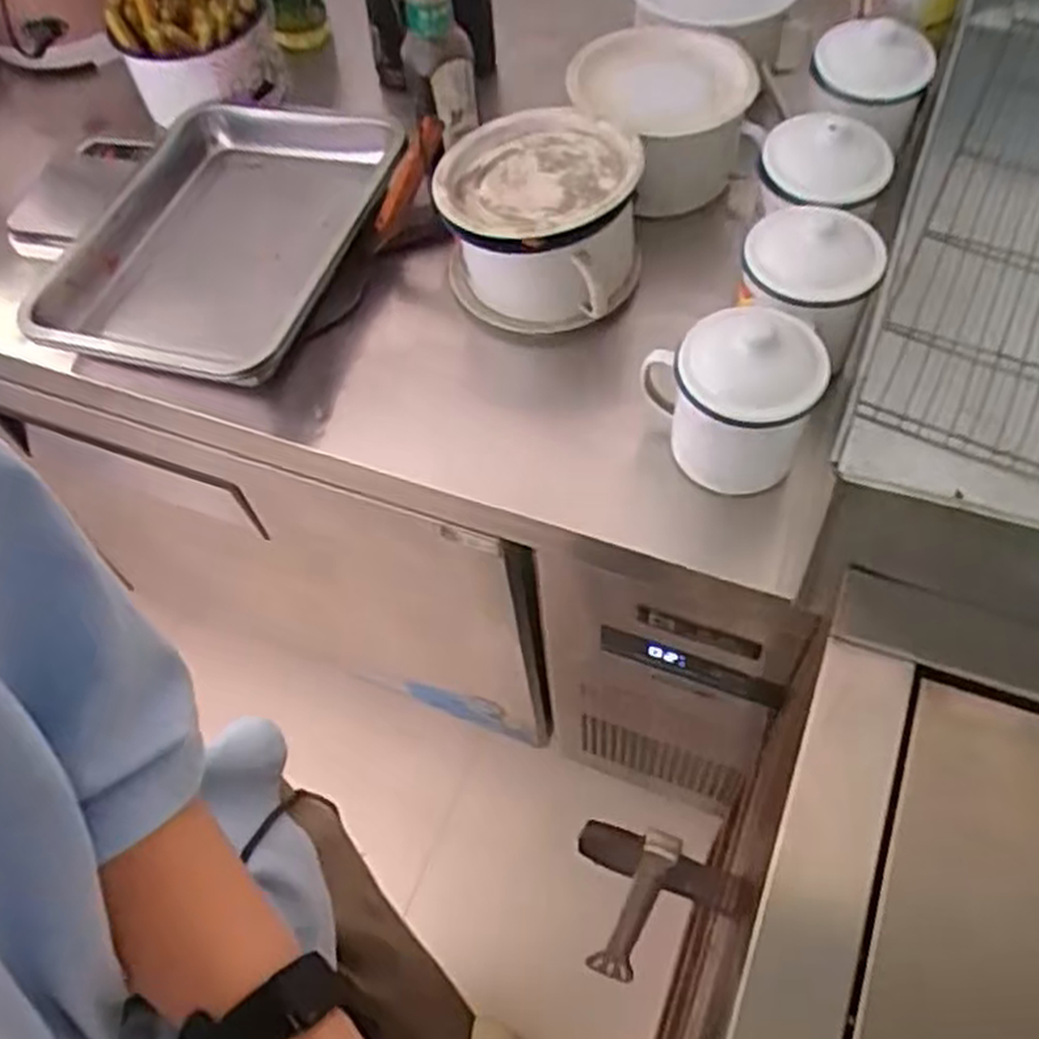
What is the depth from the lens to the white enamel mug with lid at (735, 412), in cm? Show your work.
Opposite edges: (735, 306), (735, 497)
True span across the view ≈ 14.3 cm
Span in the image = 497 - 306 = 191 px
Focal length ≈ 890 px
Depth = focal length × true span / span in the image = 890 × 14.3 / 191 = 66.6 cm
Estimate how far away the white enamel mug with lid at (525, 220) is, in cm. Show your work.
Opposite edges: (541, 107), (540, 335)
True span across the view ≈ 20.4 cm
Span in the image = √((541 - 540)² + (335 - 107)²) = 228 px
Depth = focal length × true span / span in the image = 890 × 20.4 / 228 = 79.6 cm
